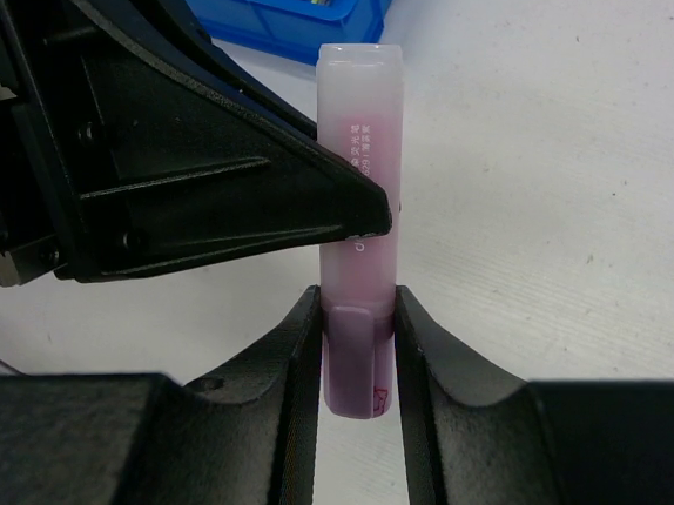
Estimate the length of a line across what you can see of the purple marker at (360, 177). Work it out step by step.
Actual span ≈ 10.7 cm
Edges: (360, 45), (360, 417)
Apparent span = 417 − 45 = 372 px
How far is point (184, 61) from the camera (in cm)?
11.6
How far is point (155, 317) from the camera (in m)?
0.39
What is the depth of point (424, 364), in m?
0.09
